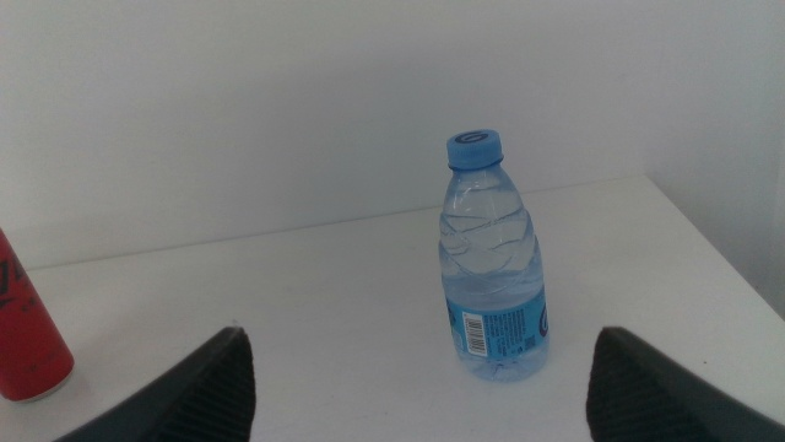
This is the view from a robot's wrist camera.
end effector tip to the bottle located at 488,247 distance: 8.6 inches.
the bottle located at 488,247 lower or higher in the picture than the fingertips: Higher.
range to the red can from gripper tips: 17.6 inches.
